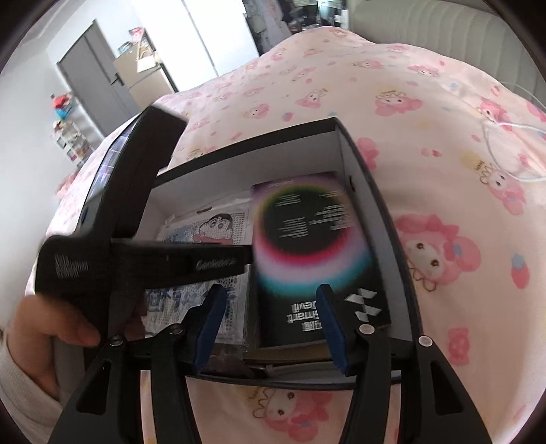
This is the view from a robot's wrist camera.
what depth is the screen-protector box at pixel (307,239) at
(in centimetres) 19.5
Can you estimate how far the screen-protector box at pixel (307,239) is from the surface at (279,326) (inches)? 3.3
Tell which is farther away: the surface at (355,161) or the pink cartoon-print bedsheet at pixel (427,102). pink cartoon-print bedsheet at pixel (427,102)
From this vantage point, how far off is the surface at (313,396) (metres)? 0.149
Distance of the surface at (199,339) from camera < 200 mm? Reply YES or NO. YES
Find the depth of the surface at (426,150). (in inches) 7.6
